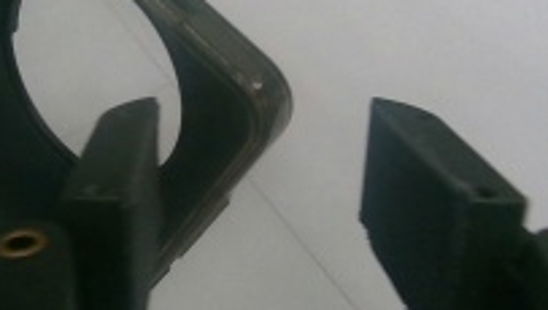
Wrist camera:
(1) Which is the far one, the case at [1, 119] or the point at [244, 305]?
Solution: Probably the point at [244, 305].
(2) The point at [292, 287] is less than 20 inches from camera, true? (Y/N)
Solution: Y
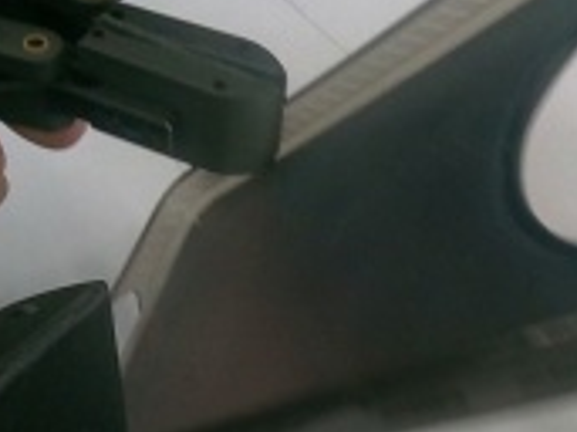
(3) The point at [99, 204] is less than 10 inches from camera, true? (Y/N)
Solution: N
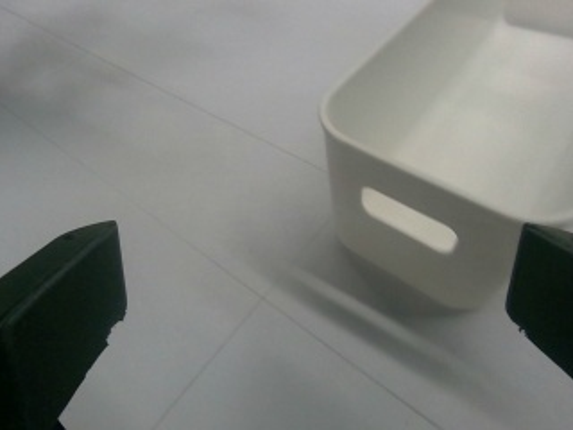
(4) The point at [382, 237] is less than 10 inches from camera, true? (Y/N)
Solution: Y
